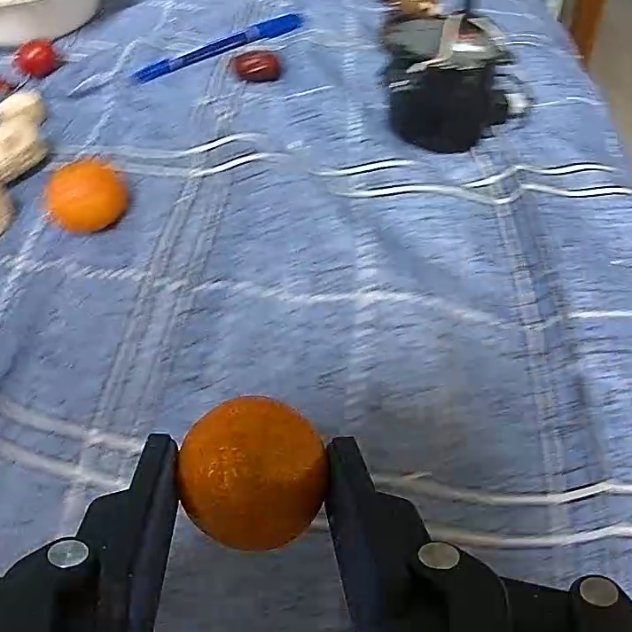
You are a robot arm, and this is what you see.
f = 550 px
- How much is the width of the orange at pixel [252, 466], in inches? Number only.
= 1.2
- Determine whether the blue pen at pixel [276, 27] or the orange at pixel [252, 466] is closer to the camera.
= orange
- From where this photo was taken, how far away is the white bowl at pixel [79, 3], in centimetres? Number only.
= 36.6
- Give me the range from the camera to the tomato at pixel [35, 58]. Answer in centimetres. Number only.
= 33.7
